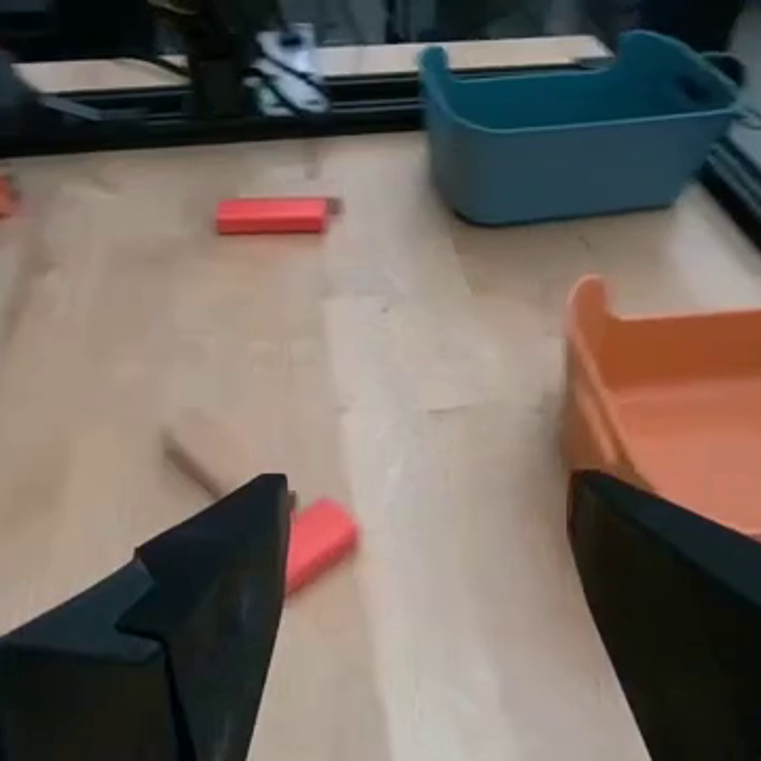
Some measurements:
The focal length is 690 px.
- the red block located at <324, 535> left/right from fingers (cm): 3 to the left
- Aim at the red block located at <324, 535> image vertical direction: down
- axial distance tip to the red block located at <324, 535> (cm): 16
